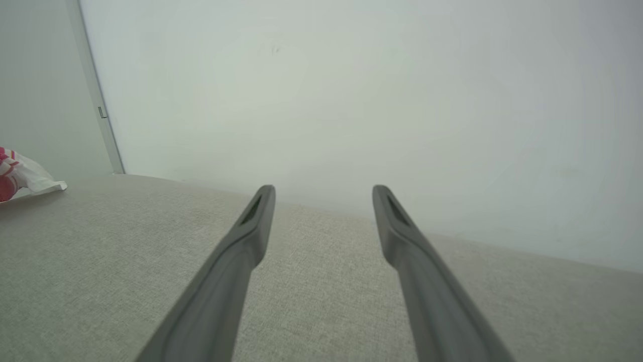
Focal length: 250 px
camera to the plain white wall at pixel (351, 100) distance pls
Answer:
48 centimeters
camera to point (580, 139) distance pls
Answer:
36 centimeters
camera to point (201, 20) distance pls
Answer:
55 centimeters
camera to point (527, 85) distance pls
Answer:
37 centimeters
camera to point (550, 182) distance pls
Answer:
39 centimeters
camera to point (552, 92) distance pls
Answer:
36 centimeters
